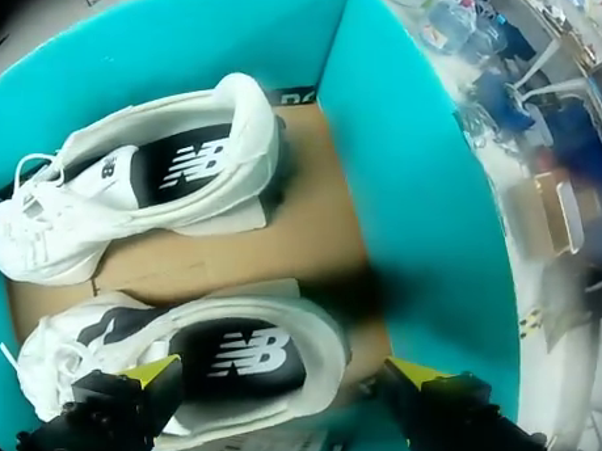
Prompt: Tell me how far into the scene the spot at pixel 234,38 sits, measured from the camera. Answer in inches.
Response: Roughly 6.3 in from the viewpoint.

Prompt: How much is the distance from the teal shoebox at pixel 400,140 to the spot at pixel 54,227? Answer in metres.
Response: Around 0.218 m, point to point.

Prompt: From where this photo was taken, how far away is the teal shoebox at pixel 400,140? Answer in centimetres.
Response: Roughly 15.2 cm from the viewpoint.

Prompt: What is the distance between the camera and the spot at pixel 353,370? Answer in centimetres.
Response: About 21.6 cm from the camera.

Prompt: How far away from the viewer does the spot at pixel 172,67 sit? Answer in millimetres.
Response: The depth is 166 mm.

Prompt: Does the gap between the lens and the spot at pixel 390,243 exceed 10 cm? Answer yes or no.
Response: yes

